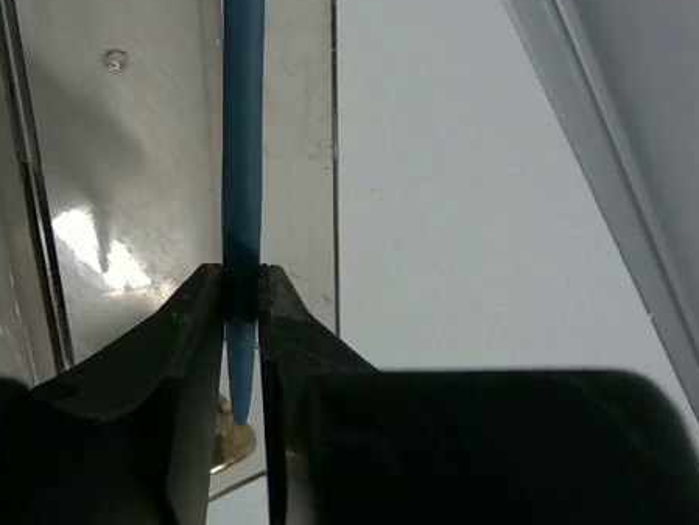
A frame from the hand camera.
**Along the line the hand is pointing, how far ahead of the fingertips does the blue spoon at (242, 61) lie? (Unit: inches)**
0.7

